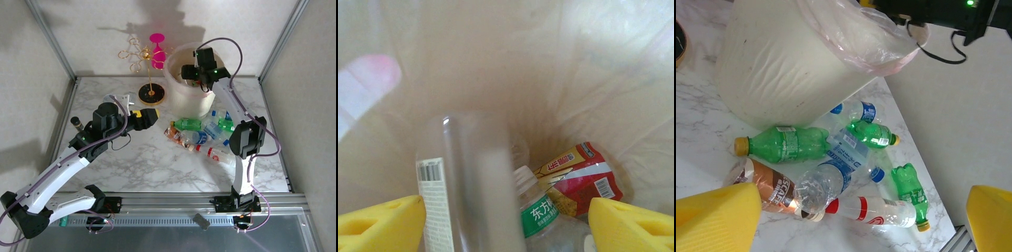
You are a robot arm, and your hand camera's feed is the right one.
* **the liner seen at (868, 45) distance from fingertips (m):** 0.191
